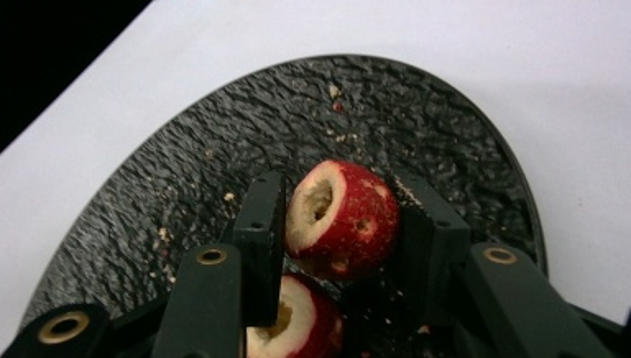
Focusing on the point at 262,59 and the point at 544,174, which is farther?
the point at 262,59

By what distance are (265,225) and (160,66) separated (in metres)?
0.32

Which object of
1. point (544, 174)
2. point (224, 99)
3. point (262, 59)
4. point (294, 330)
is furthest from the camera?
point (262, 59)

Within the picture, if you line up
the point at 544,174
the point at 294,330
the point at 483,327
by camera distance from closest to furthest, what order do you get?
the point at 483,327
the point at 294,330
the point at 544,174

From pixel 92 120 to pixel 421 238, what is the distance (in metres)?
0.35

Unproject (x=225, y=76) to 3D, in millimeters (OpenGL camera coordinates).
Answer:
(-66, 76, -263)

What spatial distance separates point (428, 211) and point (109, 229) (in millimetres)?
167

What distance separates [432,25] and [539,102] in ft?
0.26

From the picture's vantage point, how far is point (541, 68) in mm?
144

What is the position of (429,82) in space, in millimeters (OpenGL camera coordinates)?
(42, 35, -132)

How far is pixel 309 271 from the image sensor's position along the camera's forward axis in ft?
0.29

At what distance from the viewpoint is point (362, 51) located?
0.669 feet

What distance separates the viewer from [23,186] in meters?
0.31

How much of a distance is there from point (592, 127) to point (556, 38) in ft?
0.17

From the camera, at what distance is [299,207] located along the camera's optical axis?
9.4cm

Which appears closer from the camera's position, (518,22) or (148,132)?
(518,22)

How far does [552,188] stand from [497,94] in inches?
1.91

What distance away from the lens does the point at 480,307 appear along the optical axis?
0.199 feet

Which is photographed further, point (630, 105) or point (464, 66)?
point (464, 66)

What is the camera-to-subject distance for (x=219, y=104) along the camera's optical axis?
19.5cm

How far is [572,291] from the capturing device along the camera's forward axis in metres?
0.10

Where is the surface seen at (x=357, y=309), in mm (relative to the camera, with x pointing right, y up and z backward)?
(13, -40, -108)

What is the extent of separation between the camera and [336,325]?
9.7cm
